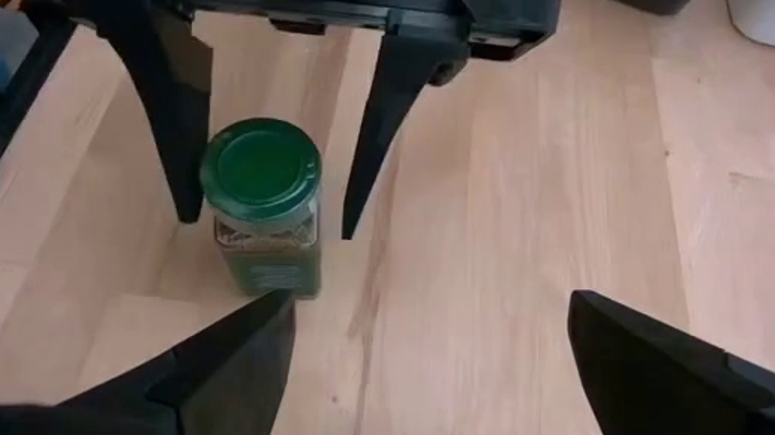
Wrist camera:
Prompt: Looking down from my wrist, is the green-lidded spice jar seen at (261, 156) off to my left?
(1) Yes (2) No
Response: 1

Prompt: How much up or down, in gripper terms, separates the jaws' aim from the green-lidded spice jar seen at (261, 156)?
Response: up by 1.5 cm

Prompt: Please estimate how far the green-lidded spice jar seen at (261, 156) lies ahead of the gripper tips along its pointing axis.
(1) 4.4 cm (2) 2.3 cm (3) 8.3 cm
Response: 3

